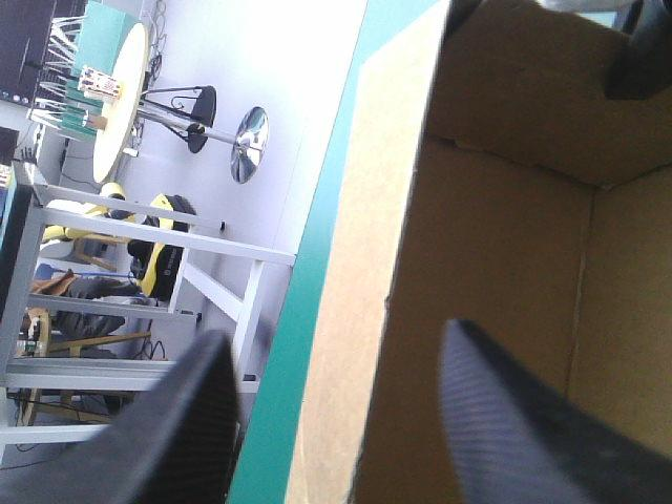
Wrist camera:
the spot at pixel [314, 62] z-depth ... 88.4 inches
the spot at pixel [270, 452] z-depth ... 22.6 inches
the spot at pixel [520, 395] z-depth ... 3.3 inches
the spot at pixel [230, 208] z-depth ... 104.2 inches
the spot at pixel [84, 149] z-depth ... 178.6 inches
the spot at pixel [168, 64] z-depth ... 155.9 inches
